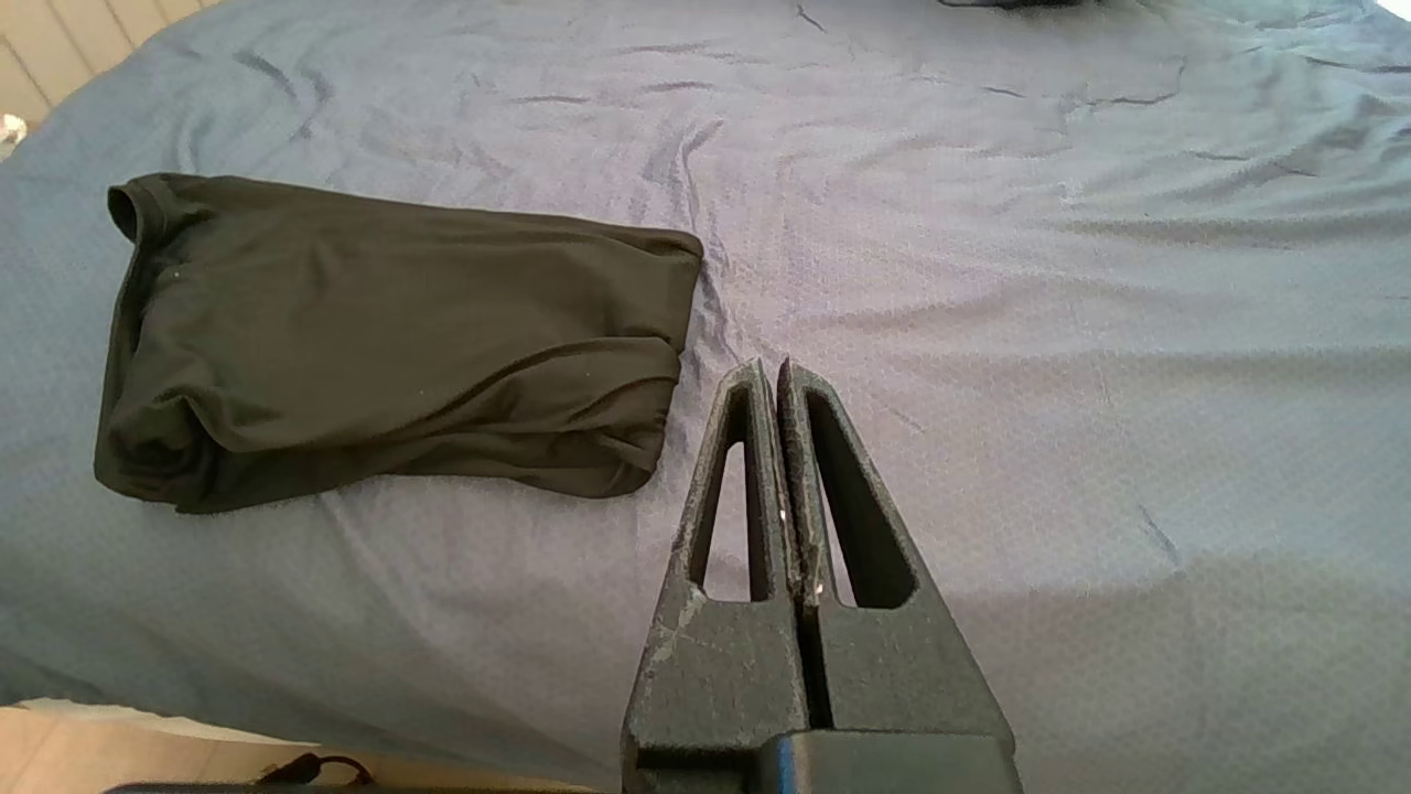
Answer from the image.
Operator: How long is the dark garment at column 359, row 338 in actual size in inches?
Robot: about 12.9 in
